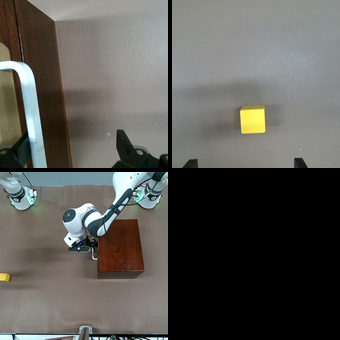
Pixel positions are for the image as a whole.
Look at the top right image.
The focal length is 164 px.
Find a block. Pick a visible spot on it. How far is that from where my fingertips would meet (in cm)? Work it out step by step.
Where the fingertips would meet: at (246, 161), depth ≈ 16.4 cm
Block: at (252, 119), depth ≈ 32.9 cm
Ahead = object depth − fingertip depth = 32.9 − 16.4 = 16.5 cm
Right of the fingertips ≈ 0.2 cm
Down from the fingertips ≈ -2.5 cm
Total distance = √(ahead² + right² + down²) = √(16.5² + 0.2² + (-2.5)²) = 16.7 cm
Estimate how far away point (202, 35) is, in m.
0.350
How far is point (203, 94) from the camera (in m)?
0.370
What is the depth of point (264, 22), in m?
0.345
